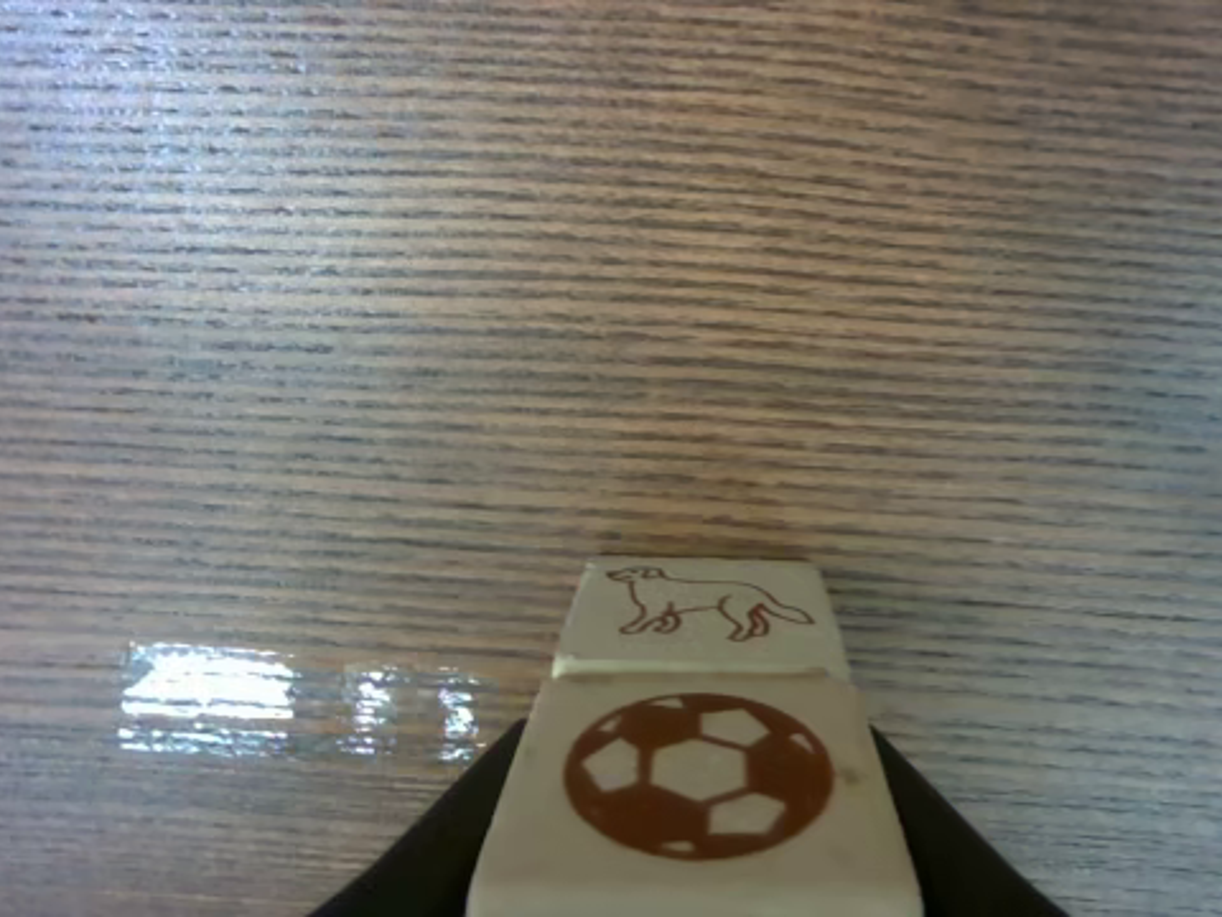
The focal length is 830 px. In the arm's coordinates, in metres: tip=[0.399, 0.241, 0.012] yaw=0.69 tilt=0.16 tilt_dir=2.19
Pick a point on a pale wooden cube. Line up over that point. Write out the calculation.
Pale wooden cube: pixel (693, 803)
Where the gripper would land: (692, 661)
Error right in the image ≈ 0.000 m
Error up in the image ≈ 0.011 m (measured parallel to the ground, though from here the point appears below the landing spot)
Image right, in the arm's axes = (cos(yaw), sin(yaw)) = (cos(0.69), sin(0.69)) = (0.771, 0.637)
Image up, in the arm's axes = (-sin(yaw), cos(yaw)) = (-0.637, 0.771)
Move = error right · image right + error up · image up = 0.000 · (0.771, 0.637) + 0.011 · (-0.637, 0.771) = (-0.007, 0.008) m
Goal = tip + move = (0.399, 0.241) + (-0.007, 0.008) = (0.392, 0.249) m
Length of the move = √((-0.007)² + 0.008²) = 0.011 m
Lined up to begin with (within 0.02 m)? 0.011 < 0.02, so yes
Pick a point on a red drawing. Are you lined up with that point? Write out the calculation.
Red drawing: pixel (665, 597)
Where the gripper would land: (692, 661)
Error right in the image ≈ -0.003 m
Error up in the image ≈ 0.014 m
Image right, in the arm's axes = (cos(yaw), sin(yaw)) = (cos(0.69), sin(0.69)) = (0.771, 0.637)
Image up, in the arm's axes = (-sin(yaw), cos(yaw)) = (-0.637, 0.771)
Move = error right · image right + error up · image up = -0.003 · (0.771, 0.637) + 0.014 · (-0.637, 0.771) = (-0.011, 0.009) m
Goal = tip + move = (0.399, 0.241) + (-0.011, 0.009) = (0.388, 0.250) m
Length of the move = √((-0.011)² + 0.009²) = 0.014 m
Lined up (within 0.02 m)? 0.014 < 0.02, so yes
